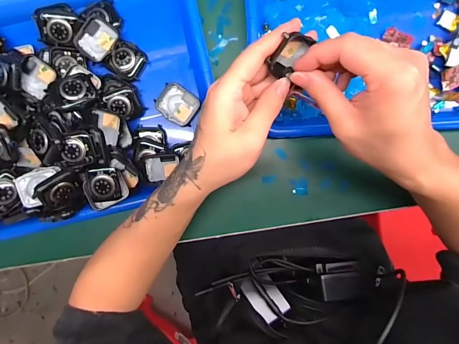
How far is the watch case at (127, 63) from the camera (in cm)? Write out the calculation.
Edge pixels: (112, 50), (141, 72)
Actual span ≈ 4.1 cm
Span in the image = √((141 − 112)² + (72 − 50)²) = 36 px
Focal length ≈ 310 px
Distance = focal length × actual span / span in the image = 310 × 4.1 / 36 = 35.3 cm
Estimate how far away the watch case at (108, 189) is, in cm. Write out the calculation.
Edge pixels: (84, 194), (124, 178)
Actual span ≈ 4.6 cm
Span in the image = √((124 − 84)² + (194 − 178)²) = 43 px
Distance = focal length × actual span / span in the image = 310 × 4.6 / 43 = 33.2 cm
